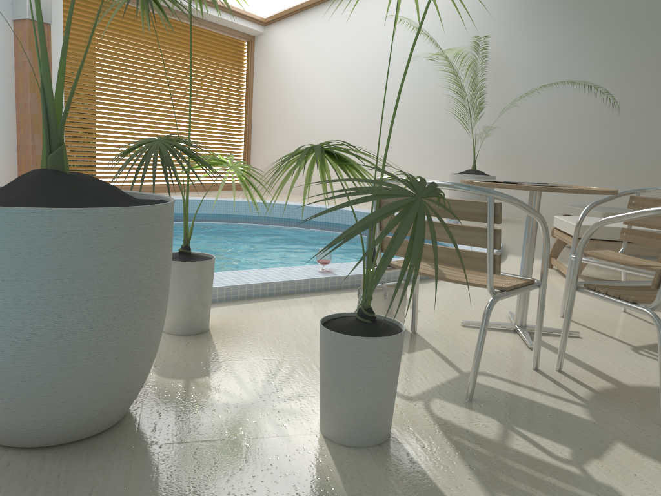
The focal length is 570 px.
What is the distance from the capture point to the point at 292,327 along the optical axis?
105 inches

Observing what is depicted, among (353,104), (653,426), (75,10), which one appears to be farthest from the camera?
(353,104)

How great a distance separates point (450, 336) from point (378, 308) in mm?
366

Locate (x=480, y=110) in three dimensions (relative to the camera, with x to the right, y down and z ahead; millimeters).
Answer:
(2198, -2018, 8383)

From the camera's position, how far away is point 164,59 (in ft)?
31.6

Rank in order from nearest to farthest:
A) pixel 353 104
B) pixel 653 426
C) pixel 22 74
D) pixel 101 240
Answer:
pixel 101 240 → pixel 653 426 → pixel 22 74 → pixel 353 104

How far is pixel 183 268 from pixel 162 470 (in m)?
1.09

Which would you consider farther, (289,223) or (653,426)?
(289,223)

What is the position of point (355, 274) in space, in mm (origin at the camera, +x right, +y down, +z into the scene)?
(154, 166, 3542)

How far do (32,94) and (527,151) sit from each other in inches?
273

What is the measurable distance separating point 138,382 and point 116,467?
0.80 feet

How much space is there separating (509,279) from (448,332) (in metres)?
0.57

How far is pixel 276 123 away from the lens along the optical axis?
11.2 m

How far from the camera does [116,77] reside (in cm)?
887

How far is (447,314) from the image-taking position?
120 inches

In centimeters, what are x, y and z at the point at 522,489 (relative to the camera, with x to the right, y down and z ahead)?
(48, 61, 144)

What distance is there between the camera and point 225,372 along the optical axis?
2.07 metres

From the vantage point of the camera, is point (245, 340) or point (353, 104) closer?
point (245, 340)

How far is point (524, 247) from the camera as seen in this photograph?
274 centimetres

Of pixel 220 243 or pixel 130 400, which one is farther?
pixel 220 243

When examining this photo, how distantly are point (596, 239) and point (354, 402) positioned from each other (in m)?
3.00

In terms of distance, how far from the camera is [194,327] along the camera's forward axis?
247 cm

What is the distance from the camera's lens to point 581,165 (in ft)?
27.8
